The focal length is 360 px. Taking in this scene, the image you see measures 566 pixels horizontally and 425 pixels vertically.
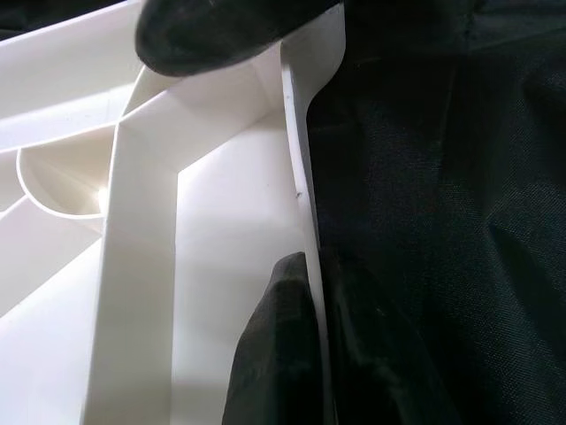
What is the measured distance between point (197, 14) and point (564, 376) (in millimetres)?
121

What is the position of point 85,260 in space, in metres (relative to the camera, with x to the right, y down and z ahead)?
(-0.087, 0.019, 0.155)

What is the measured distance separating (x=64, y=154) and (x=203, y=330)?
91 millimetres

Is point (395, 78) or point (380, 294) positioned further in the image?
point (395, 78)

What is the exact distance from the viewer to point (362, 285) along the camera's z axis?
71mm

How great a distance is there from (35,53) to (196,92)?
0.10 m

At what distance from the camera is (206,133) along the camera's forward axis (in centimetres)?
14.7

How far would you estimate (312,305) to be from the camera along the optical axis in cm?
7.0

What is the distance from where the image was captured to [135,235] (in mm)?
128

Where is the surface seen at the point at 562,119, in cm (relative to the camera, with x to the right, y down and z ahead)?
(8.8, -3.1, 11.1)

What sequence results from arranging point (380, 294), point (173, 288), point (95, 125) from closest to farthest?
point (380, 294), point (173, 288), point (95, 125)

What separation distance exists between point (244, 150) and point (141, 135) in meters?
0.04

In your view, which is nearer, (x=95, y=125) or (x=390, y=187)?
(x=390, y=187)

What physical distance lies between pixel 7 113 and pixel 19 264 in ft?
0.32

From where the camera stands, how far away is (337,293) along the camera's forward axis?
7.0 cm

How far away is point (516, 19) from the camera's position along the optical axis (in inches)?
5.01

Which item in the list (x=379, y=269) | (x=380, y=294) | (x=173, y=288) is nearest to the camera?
(x=380, y=294)

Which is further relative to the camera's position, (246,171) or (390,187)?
(246,171)

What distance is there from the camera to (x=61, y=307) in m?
0.15

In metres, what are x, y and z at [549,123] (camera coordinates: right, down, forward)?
(0.085, -0.030, 0.111)

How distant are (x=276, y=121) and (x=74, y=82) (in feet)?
0.38

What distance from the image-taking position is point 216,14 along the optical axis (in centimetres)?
6.7

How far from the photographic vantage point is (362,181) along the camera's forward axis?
12.3 cm
